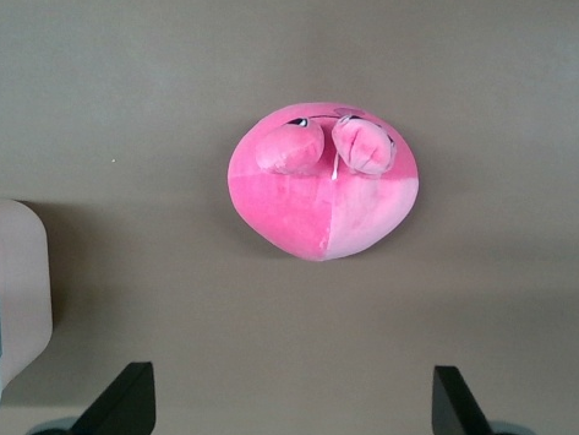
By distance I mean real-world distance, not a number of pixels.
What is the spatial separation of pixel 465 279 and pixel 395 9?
319 millimetres

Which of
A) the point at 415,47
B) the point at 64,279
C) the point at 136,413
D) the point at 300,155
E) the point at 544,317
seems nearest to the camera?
the point at 136,413

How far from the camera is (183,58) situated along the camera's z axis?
0.54 metres

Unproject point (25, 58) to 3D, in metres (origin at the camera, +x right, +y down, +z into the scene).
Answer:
(-0.297, -0.180, 0.552)

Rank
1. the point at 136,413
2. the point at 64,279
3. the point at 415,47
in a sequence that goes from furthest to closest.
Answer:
the point at 64,279
the point at 415,47
the point at 136,413

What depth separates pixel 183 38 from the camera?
0.53 metres

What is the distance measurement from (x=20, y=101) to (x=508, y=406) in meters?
0.68

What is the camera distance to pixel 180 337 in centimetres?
59.0

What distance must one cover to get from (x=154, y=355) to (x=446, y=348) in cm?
35.5

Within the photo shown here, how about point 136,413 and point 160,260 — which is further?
point 160,260

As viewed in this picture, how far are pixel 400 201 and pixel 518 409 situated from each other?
33.3 cm

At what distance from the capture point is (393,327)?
0.56 metres

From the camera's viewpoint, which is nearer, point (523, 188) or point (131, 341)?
point (523, 188)

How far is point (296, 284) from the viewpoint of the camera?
1.857ft

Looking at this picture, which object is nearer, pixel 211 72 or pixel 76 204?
pixel 211 72

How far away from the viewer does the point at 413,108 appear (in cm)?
52.0

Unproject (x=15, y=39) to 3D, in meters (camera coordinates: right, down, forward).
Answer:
(-0.306, -0.200, 0.550)

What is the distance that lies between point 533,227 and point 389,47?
0.27 m

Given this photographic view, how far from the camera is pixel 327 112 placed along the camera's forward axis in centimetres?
42.5

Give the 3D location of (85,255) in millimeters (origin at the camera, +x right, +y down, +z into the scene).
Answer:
(-241, 45, 584)

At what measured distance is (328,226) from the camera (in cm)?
41.3

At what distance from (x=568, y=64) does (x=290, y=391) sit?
0.50m

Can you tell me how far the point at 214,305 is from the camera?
0.58 metres
